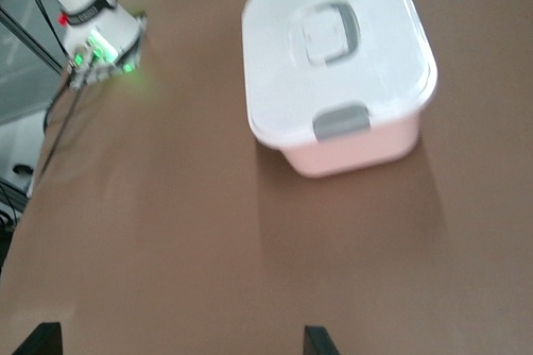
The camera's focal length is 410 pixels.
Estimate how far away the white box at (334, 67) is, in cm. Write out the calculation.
Real size ≈ 23.6 cm
Edge pixels: (246, 98), (425, 35)
Apparent size = √((425 − 246)² + (98 − 35)²) = 190 px
Distance = focal length × real size ÷ apparent size = 410 × 23.6 ÷ 190 = 50.9 cm
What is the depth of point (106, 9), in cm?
96.9
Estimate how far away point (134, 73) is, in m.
1.000
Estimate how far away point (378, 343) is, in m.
0.507
